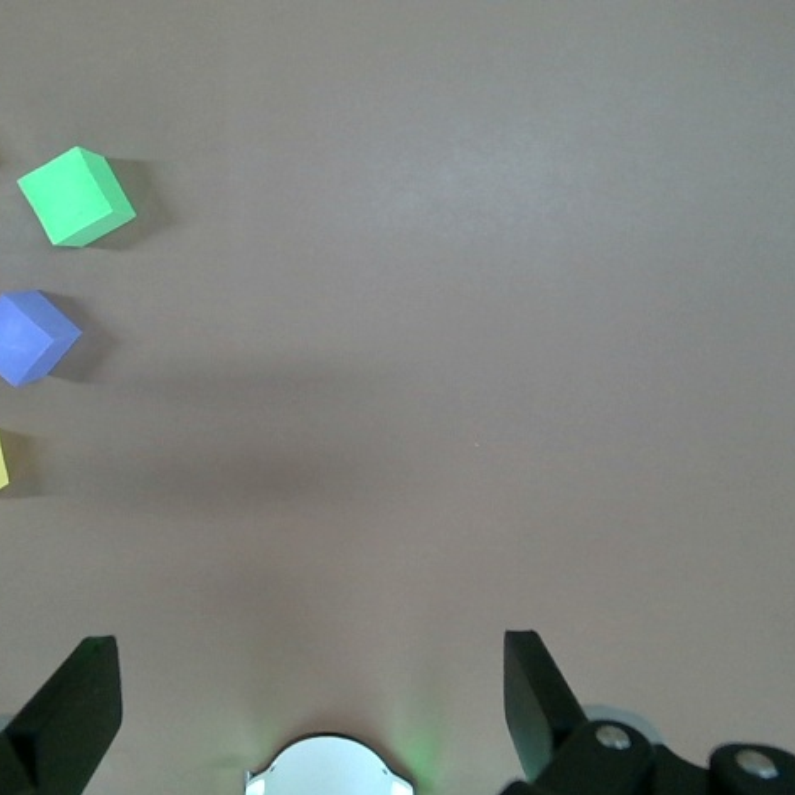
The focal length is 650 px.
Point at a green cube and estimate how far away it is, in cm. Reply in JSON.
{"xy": [76, 197], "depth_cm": 54.7}
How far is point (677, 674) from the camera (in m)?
0.696
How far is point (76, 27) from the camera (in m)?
0.573
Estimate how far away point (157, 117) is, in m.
0.587
